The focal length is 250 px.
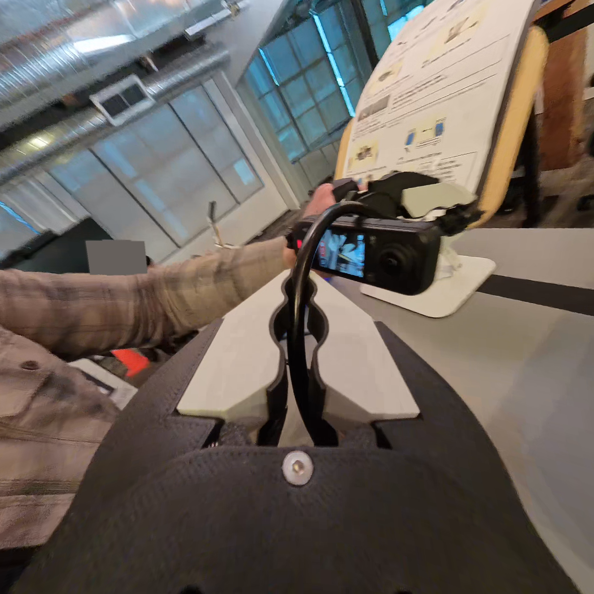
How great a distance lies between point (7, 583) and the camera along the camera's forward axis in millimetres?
139

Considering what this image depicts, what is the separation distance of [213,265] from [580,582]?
0.460m

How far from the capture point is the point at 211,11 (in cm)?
282.3

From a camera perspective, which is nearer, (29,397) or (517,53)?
(29,397)

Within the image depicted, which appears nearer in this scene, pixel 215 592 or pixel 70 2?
pixel 215 592

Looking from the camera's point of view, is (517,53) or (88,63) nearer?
(517,53)

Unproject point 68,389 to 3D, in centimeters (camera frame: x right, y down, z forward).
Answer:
(-23.7, 9.7, 25.9)

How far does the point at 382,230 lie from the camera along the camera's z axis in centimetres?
15.0

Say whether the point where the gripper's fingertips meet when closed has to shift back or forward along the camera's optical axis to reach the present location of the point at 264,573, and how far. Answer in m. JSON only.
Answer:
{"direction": "back", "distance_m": 0.115}

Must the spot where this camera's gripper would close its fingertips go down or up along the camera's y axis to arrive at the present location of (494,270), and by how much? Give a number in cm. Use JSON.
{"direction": "up", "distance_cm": 3.4}

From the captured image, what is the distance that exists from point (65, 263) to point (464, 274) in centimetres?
403.4

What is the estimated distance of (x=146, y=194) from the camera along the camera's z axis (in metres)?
4.527

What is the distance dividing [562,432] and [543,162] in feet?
9.338

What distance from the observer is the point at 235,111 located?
4.730m

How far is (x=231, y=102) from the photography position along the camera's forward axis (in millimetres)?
4642

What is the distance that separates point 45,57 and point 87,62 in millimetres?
300

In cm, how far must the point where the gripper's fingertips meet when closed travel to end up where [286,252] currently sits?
14.3

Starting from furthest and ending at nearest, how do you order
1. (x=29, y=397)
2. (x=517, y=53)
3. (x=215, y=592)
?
1. (x=517, y=53)
2. (x=29, y=397)
3. (x=215, y=592)

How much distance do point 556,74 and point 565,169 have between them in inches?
27.40

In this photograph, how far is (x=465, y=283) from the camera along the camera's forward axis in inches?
18.06

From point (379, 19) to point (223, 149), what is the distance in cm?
349.9

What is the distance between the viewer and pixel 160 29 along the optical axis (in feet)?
8.321

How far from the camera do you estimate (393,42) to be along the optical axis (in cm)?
50.7

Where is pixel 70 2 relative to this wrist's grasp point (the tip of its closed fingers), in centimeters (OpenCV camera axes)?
(-165.5, -213.7, 166.9)

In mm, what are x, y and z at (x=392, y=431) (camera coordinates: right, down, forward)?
(23, 32, 60)

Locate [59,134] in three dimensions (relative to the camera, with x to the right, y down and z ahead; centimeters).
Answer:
(-312.2, -213.1, 327.3)

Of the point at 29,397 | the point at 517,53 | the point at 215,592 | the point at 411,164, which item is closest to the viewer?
the point at 215,592
